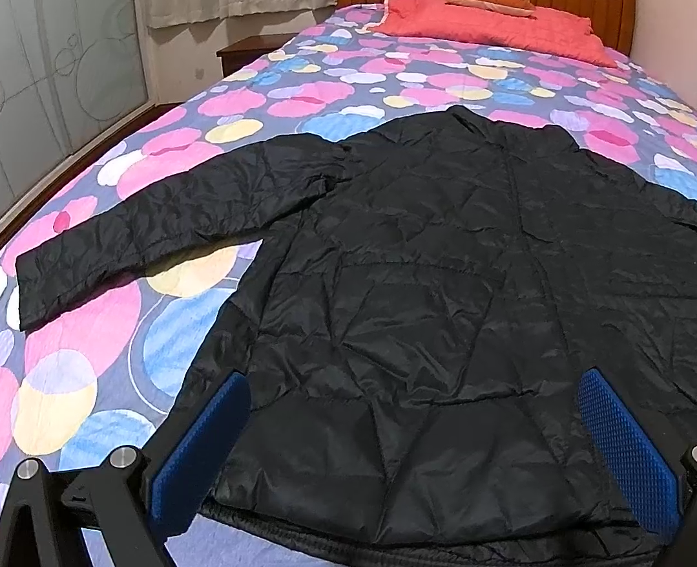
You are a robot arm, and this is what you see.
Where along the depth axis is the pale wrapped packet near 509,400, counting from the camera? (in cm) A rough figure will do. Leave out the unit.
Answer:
not visible
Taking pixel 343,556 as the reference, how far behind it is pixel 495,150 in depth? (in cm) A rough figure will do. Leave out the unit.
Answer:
31
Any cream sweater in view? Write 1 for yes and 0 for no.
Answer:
0
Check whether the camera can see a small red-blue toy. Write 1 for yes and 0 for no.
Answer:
0
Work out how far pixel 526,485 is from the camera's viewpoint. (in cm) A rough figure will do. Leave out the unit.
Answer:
17
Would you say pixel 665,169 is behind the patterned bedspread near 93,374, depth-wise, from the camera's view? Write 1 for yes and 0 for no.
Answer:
1
